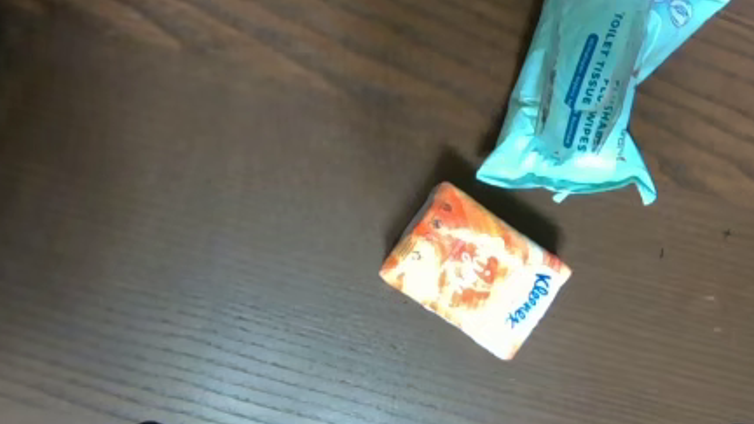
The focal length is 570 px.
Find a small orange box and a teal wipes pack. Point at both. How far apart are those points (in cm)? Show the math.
Small orange box: pixel (466, 266), depth ~ 25.6 cm
Teal wipes pack: pixel (630, 2), depth ~ 24.2 cm
Gap across the image ~ 13.3 cm
Depth gap = 25.6 - 24.2 = 1.4 cm
Straight-line distance = sqrt(gap across the image**2 + depth gap**2) = sqrt(13.3**2 + 1.4**2) = 13.4 cm
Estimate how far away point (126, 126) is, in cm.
26.3
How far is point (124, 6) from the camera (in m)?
0.258
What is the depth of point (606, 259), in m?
0.296
